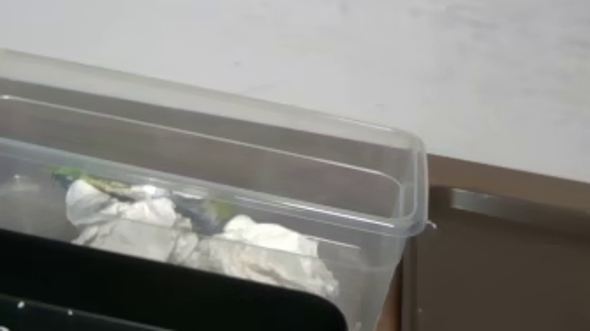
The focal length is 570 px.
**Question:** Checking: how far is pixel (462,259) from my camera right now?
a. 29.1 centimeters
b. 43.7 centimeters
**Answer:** b

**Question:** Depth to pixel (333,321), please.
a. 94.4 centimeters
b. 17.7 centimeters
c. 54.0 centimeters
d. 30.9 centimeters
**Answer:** d

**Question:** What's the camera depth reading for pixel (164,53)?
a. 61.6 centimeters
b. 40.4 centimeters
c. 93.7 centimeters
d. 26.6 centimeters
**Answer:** a

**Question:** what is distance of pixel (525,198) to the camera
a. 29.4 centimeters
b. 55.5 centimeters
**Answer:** b

